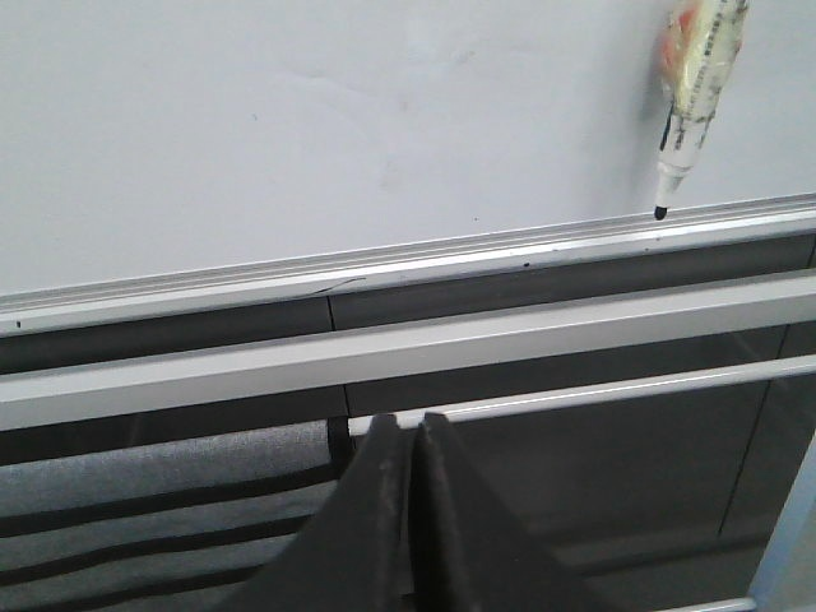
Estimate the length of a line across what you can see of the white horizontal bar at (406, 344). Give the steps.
Real size: about 2.5 cm
Endpoints: (404, 324), (411, 373)
Apparent size = sqrt((411 - 404)^2 + (373 - 324)^2) = 49 px
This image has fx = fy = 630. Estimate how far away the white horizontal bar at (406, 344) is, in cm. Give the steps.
Depth = focal length * real size / apparent size = 630 * 2.5 / 49 = 32.1 cm
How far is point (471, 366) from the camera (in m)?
0.317
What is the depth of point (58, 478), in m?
0.330
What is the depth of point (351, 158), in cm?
25.3
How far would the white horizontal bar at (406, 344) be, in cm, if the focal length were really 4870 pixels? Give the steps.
Depth = focal length * real size / apparent size = 4870 * 2.5 / 49 = 248.5 cm
